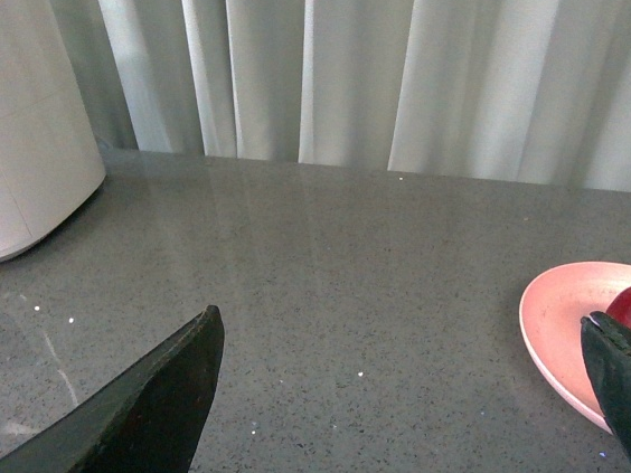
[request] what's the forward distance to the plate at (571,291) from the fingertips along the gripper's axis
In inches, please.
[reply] 11.6in
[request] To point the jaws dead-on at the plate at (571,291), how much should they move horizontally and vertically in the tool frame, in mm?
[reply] 216mm to the right; 218mm down
